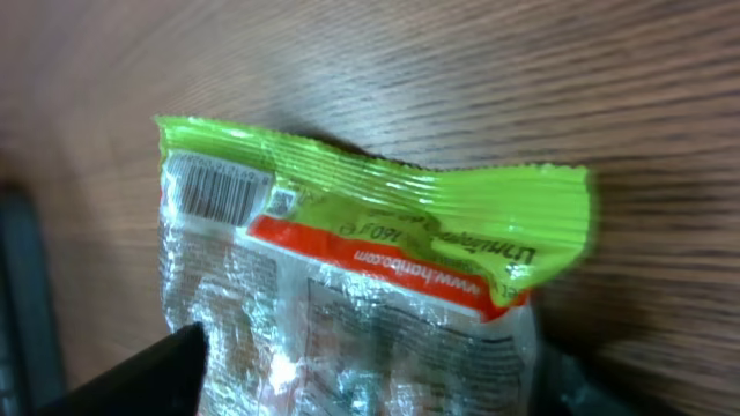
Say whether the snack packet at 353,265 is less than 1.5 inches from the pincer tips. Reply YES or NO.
YES

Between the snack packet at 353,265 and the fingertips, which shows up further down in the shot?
the fingertips

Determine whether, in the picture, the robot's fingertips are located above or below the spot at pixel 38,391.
above

